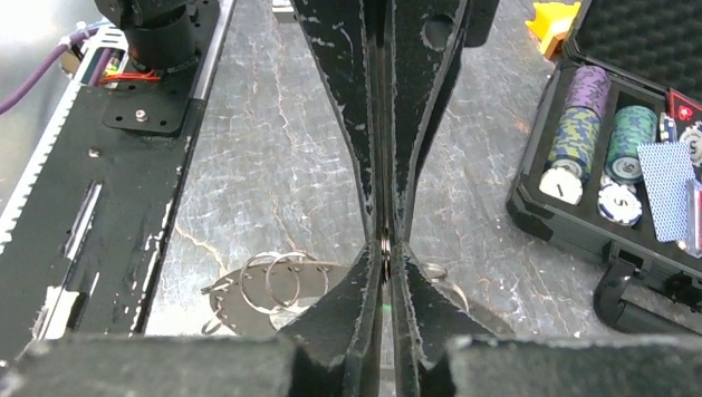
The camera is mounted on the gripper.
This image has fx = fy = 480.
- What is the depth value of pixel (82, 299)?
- Maybe 38.5 centimeters.
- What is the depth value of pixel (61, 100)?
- Maybe 48.3 centimeters.
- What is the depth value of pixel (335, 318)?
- Maybe 8.7 centimeters.
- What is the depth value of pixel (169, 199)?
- Maybe 43.5 centimeters.
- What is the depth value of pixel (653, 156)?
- Maybe 40.7 centimeters.
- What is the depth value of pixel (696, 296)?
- Maybe 36.6 centimeters.
